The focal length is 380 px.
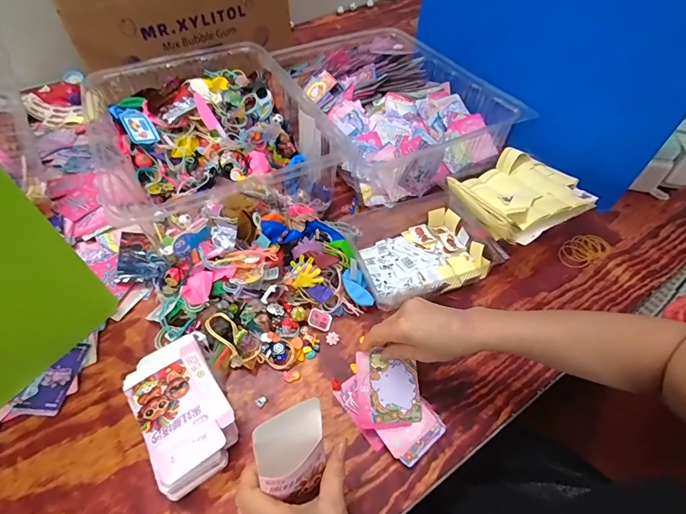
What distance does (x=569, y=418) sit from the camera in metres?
0.64

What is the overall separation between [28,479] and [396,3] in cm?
163.7

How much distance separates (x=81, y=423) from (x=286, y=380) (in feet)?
0.81

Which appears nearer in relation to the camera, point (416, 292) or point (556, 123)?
point (416, 292)

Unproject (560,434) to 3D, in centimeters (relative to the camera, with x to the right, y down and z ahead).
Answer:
(36.5, 29.9, 62.9)

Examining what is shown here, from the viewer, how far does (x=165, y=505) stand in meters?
0.40

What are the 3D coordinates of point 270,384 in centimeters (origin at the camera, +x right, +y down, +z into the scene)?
(-9.3, 16.4, 48.2)

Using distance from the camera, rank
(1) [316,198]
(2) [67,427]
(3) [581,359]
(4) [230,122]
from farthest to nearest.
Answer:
(4) [230,122], (1) [316,198], (2) [67,427], (3) [581,359]

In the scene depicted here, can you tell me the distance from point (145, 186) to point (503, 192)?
1.964 ft

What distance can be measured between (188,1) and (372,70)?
1.417ft

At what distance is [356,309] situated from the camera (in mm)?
534

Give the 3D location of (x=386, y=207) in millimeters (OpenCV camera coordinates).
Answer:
(78, -88, 668)

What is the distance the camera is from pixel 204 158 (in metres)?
0.66

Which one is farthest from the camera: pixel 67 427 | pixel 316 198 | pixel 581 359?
pixel 316 198

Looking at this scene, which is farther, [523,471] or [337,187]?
[337,187]

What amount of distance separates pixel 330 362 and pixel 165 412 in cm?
20.0

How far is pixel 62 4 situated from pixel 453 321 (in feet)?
2.96

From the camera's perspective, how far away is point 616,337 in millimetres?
363

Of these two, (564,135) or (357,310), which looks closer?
(357,310)

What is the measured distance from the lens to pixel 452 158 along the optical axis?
0.69 meters

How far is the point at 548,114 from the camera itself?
638 millimetres

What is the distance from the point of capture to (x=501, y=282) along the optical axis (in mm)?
580

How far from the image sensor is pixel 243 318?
1.658 feet
